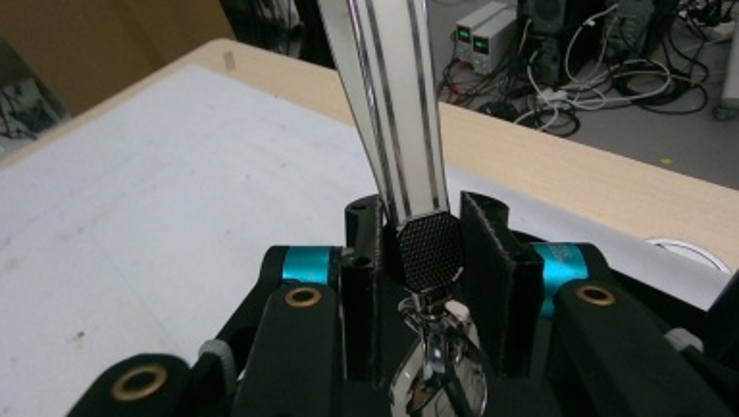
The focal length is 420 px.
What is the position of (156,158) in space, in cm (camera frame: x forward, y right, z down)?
(40.1, -20.2, -4.7)

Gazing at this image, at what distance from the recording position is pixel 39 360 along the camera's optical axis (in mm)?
263

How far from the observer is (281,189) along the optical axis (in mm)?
325

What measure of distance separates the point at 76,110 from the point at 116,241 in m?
1.712

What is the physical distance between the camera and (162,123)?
0.448 metres

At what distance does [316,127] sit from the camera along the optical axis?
37.4cm

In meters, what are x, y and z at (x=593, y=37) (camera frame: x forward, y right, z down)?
(1.416, 0.769, -0.587)

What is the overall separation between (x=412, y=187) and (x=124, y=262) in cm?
28.9

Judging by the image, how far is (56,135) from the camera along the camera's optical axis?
52.4 cm

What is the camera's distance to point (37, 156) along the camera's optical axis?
460 mm

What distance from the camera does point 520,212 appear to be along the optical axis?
25.4cm

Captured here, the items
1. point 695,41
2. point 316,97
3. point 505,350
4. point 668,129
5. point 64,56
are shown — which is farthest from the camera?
point 64,56

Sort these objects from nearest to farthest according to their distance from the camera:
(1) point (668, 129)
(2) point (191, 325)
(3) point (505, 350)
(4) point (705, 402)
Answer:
(4) point (705, 402) → (3) point (505, 350) → (2) point (191, 325) → (1) point (668, 129)

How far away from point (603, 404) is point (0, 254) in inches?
17.73

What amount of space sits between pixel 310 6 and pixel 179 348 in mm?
1268

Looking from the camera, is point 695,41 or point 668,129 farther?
point 695,41

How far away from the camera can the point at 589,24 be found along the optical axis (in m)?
1.357

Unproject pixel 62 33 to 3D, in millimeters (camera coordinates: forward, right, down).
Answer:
(1552, -1121, -640)

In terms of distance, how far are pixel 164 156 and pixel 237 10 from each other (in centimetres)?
192.7

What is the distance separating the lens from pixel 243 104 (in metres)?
0.436

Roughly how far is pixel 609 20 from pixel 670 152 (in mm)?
518

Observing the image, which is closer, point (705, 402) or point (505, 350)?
point (705, 402)

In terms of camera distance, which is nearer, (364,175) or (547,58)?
(364,175)
